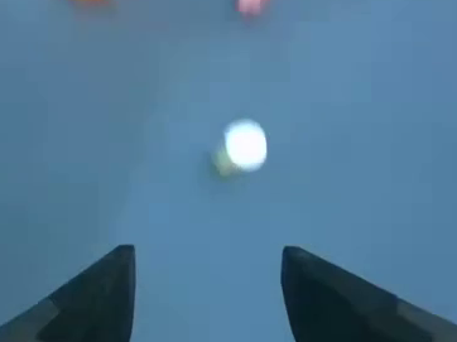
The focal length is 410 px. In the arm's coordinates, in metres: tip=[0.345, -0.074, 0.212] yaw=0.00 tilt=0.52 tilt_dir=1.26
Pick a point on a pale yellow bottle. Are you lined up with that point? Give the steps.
Pale yellow bottle: at (243, 148)
Where the gripper would land: (141, 255)
Gap right in the picture ~ 0.059 m
Gap up in the picture ~ 0.068 m
Picture right, in the arm's axes = (cos(yaw), sin(yaw)) = (cos(0.00), sin(0.00)) = (1.000, 0.000)
Picture up, in the arm's axes = (-sin(yaw), cos(yaw)) = (0.000, 1.000)
Move = gap right * picture right + gap up * picture up = 0.059 * (1.000, 0.000) + 0.068 * (0.000, 1.000) = (0.059, 0.068) m
Goal = tip + move = (0.345, -0.074) + (0.059, 0.068) = (0.404, -0.006) m
Distance to move = sqrt(0.059**2 + 0.068**2) = 0.090 m
Lined up (within 0.02 m)? 0.090 >= 0.02, so no
